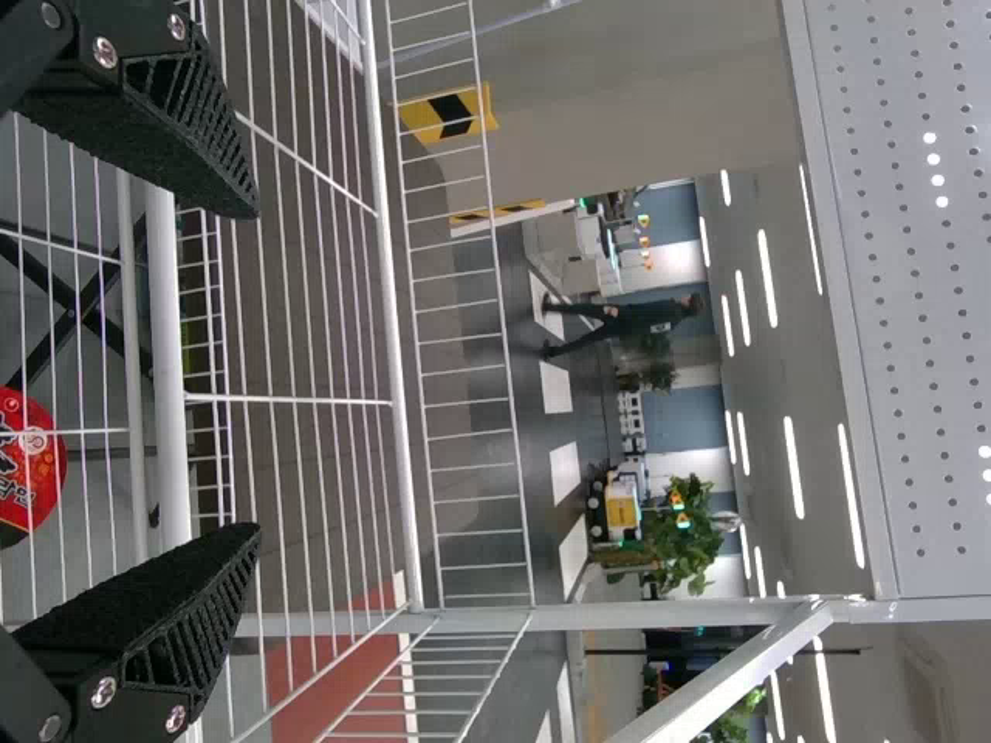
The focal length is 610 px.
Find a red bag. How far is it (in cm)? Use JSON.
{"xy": [33, 449], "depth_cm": 54.0}
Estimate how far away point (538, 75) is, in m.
1.585
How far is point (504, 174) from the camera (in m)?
2.019
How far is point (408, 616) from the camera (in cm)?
50.0
